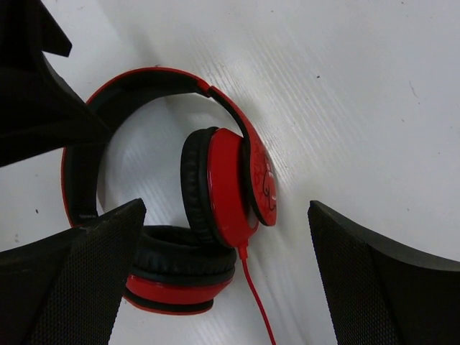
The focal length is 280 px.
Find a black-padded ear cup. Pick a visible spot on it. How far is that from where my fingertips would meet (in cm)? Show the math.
Where the fingertips would meet: at (225, 206), depth ≈ 14.9 cm
Black-padded ear cup: at (194, 157), depth ≈ 17.5 cm
Forward = object depth - fingertip depth = 17.5 - 14.9 = 2.6 cm
Right of the fingertips ≈ -2.0 cm
Down from the fingertips ≈ -2.7 cm
Straight-line distance = √(forward² + right² + down²) = √(2.6² + (-2.0)² + (-2.7)²) = 4.2 cm
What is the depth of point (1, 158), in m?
0.143
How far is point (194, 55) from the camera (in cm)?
27.1
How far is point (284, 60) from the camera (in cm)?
25.4
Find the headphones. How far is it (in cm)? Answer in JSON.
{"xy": [182, 266], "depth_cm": 17.1}
